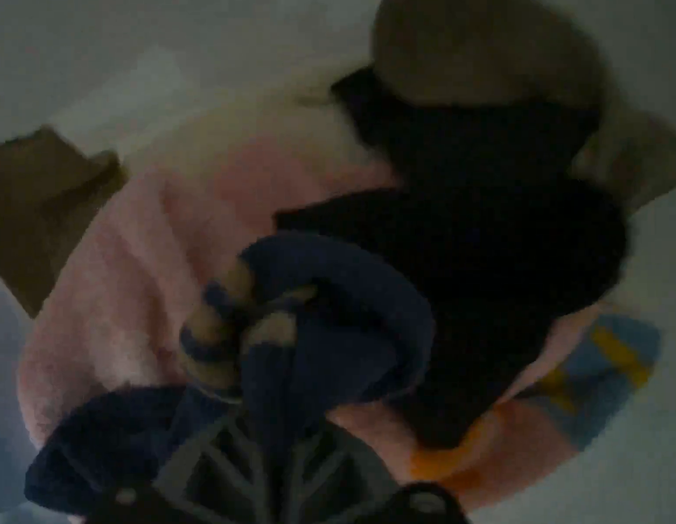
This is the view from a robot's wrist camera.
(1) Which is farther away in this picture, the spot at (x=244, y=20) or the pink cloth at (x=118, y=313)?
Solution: the spot at (x=244, y=20)
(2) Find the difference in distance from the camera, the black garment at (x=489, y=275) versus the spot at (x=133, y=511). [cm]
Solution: 11.3 cm
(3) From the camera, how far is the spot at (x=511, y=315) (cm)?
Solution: 18.1 cm
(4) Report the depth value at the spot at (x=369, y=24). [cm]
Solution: 30.0 cm
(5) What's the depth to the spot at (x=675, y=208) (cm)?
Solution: 34.0 cm
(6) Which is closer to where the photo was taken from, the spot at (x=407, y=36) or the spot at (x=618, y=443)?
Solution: the spot at (x=407, y=36)
